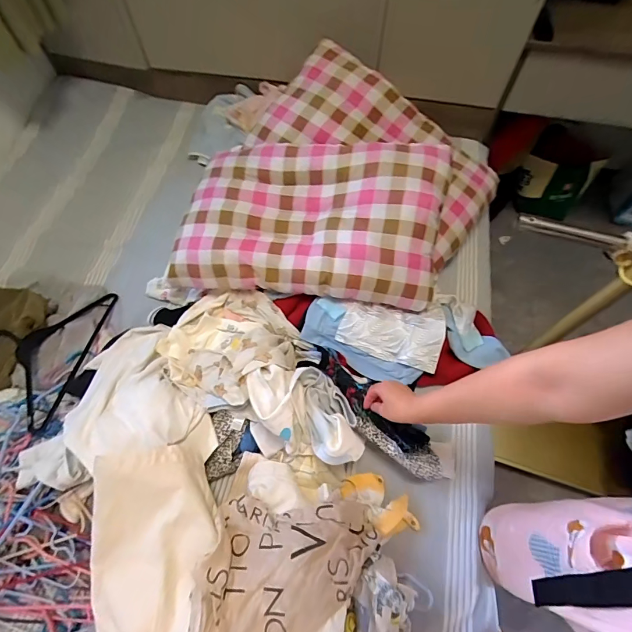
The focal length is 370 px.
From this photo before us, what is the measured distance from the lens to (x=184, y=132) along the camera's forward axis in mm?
1108

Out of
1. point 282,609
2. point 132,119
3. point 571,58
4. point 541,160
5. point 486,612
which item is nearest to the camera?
point 282,609

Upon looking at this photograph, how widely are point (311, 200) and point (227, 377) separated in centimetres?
41.9

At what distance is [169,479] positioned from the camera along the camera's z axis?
1.969ft

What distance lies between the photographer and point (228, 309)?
2.740 feet

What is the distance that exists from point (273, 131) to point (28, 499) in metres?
0.880

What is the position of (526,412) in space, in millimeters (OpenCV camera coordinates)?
(237, 108, 412)

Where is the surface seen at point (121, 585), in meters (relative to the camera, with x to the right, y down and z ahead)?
(-0.305, 0.421, 0.573)

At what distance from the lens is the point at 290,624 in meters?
0.530

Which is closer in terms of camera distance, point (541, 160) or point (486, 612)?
point (486, 612)

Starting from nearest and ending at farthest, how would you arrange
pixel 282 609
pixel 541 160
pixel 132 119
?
1. pixel 282 609
2. pixel 132 119
3. pixel 541 160

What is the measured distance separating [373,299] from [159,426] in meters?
0.483

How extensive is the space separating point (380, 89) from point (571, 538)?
2.999 ft

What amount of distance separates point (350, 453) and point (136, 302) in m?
0.622

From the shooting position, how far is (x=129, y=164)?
106.5 cm

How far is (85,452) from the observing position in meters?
0.630

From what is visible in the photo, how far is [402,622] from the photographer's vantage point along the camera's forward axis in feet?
1.901

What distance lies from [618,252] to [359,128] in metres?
0.592

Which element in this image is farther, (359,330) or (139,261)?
(139,261)

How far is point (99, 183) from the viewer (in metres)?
1.024

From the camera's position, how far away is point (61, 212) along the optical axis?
970mm

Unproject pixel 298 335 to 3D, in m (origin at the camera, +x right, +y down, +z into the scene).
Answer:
(-0.039, 0.043, 0.812)

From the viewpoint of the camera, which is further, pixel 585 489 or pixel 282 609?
pixel 585 489
